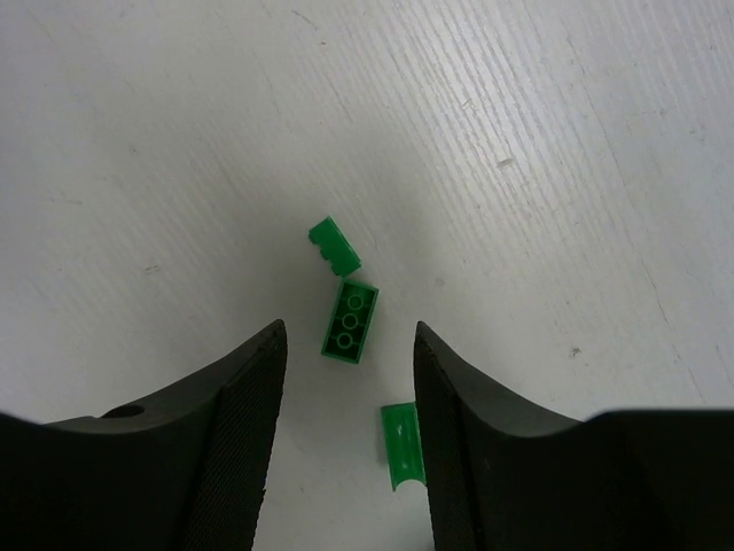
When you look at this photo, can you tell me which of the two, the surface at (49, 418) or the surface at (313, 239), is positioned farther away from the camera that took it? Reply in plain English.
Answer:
That would be the surface at (49, 418).
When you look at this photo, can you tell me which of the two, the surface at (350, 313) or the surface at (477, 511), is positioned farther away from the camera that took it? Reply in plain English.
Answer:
That would be the surface at (350, 313).
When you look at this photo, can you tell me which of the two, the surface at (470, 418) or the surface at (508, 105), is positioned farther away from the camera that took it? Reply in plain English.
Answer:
That would be the surface at (508, 105).
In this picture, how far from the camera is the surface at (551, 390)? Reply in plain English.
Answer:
It's roughly 206 mm from the lens.
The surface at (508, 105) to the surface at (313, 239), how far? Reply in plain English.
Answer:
Roughly 92 mm in a straight line.
